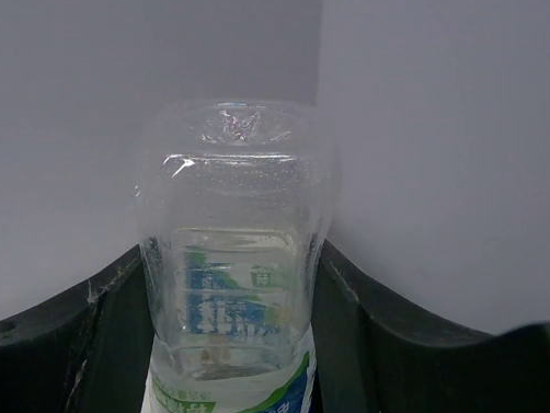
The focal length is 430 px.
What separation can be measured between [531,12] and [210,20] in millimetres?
307

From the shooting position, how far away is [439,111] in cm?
46.4

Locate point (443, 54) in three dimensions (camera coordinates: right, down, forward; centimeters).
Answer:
(16.7, -15.2, 43.4)

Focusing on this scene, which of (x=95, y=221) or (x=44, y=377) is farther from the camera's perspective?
(x=95, y=221)

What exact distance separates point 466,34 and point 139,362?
407 mm

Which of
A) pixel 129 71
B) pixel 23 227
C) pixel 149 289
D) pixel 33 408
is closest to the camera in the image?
pixel 33 408

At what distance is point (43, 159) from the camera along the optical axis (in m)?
0.477

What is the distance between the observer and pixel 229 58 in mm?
511

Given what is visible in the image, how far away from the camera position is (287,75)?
0.565 m

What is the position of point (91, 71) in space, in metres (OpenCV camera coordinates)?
(-0.195, -0.143, 0.444)

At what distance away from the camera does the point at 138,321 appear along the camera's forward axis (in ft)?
0.383

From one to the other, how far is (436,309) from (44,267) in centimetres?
53.1

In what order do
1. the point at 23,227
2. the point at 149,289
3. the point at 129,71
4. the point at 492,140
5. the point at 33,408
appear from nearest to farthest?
the point at 33,408
the point at 149,289
the point at 492,140
the point at 129,71
the point at 23,227

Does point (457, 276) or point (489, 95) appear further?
point (457, 276)

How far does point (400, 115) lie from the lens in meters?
0.522

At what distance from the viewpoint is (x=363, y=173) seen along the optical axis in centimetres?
64.0

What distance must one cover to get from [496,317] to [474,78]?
266 mm

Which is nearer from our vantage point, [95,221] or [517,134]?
[517,134]

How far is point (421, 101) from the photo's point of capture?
1.586 ft

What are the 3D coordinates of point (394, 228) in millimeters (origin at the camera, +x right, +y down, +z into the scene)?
(167, 30, 616)

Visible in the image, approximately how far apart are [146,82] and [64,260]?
275 mm

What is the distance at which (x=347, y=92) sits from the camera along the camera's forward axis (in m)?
0.583
